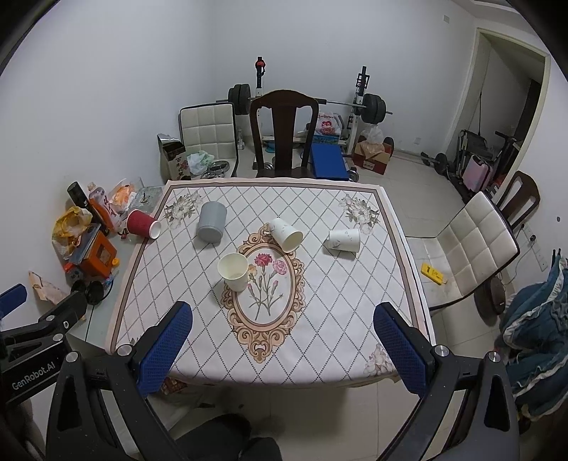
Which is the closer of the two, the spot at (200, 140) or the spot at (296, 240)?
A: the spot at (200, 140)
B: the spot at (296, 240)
B: the spot at (296, 240)
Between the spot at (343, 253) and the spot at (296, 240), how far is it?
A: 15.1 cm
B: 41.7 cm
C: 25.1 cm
A: 15.1 cm
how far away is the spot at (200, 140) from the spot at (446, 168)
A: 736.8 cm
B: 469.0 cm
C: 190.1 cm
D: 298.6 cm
D: 298.6 cm
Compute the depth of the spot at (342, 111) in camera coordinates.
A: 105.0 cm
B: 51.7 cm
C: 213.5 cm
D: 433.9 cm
C: 213.5 cm
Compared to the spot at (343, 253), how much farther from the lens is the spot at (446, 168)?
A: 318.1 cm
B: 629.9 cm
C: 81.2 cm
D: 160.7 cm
D: 160.7 cm
